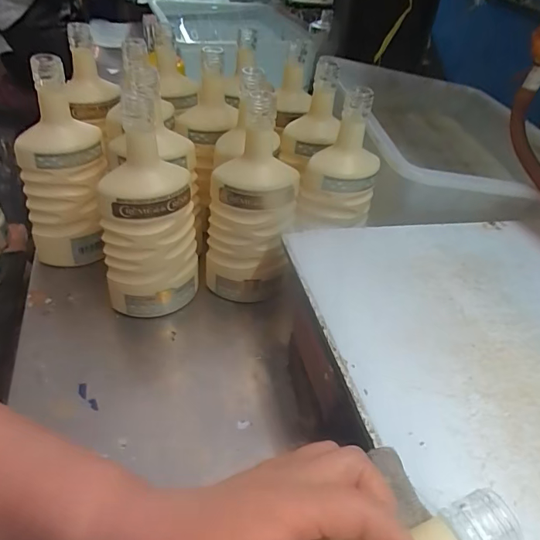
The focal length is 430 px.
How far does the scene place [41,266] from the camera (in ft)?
1.860

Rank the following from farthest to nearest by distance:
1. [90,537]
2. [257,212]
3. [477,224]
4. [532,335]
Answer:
[477,224], [257,212], [532,335], [90,537]

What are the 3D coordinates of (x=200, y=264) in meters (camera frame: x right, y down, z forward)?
(-0.100, -0.008, 0.619)

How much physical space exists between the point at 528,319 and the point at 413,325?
120mm

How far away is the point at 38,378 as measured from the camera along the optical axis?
450 mm

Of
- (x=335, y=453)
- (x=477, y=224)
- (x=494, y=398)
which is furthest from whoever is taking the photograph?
(x=477, y=224)

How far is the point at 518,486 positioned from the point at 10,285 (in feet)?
3.083

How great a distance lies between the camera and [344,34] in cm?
91.7

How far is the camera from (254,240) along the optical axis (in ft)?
1.658

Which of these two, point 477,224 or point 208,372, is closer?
point 208,372

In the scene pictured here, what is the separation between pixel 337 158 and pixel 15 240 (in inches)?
31.28

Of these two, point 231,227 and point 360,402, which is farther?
point 231,227

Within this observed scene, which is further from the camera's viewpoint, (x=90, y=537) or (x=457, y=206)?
(x=457, y=206)

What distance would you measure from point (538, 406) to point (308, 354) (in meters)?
0.204

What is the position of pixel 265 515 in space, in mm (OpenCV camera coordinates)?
(-2, 113, 197)

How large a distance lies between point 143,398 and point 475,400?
0.320m

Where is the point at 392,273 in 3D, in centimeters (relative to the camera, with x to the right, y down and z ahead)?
(13.2, 0.4, 46.3)

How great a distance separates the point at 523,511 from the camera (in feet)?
0.918

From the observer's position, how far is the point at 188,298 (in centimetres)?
55.0

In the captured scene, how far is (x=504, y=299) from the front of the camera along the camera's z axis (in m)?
0.445

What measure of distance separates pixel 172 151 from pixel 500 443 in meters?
0.433

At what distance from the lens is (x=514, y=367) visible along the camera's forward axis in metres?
0.375

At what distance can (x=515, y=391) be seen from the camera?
357 millimetres
